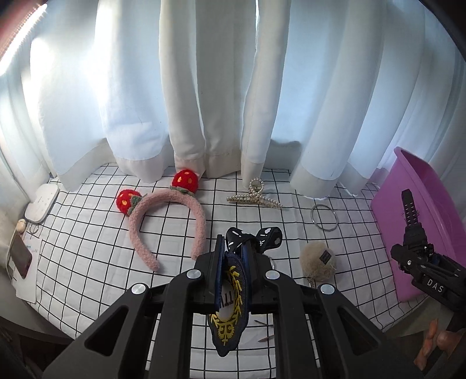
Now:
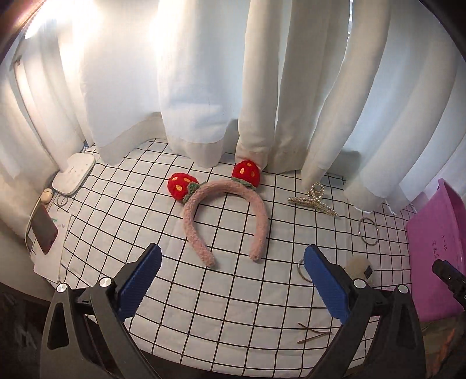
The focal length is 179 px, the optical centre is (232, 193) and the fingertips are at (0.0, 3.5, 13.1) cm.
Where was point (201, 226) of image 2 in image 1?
[147, 235]
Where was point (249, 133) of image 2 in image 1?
[179, 142]
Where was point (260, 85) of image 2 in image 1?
[177, 96]
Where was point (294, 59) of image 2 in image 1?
[204, 64]
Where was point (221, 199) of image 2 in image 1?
[164, 208]
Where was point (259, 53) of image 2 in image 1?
[169, 67]
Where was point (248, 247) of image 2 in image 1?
[190, 249]
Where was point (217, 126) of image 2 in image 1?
[151, 142]
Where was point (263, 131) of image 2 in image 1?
[190, 137]
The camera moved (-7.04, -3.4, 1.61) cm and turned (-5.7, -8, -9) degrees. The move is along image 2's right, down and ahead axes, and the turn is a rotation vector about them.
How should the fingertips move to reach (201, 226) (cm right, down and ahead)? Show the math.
In image 1: (147, 235)
Lens distortion: too large to triangulate
Depth ≈ 31.4 cm
Right of the camera = (x - centre x) * depth / focal length = (201 - 232) * 31.4 / 179 = -5.4 cm
Down from the camera = (y - centre y) * depth / focal length = (226 - 193) * 31.4 / 179 = 5.8 cm
From the fingertips = (right, down, depth) - fingertips = (-5.4, 5.8, 31.4) - (0.0, 3.5, 13.1) = (-5.4, 2.3, 18.3) cm
If I closed now, would that point be between the fingertips? no
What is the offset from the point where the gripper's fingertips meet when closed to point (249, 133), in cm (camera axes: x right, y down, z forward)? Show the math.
In image 1: (179, 142)
Lens distortion: too large to triangulate
Depth ≈ 30.9 cm
Right of the camera ≈ 3.1 cm
Down from the camera ≈ -10.9 cm
From the fingertips = (right, down, depth) - fingertips = (3.1, -10.9, 30.9) - (0.0, 3.5, 13.1) = (3.1, -14.4, 17.8) cm
If I closed now, would that point be between the fingertips? no
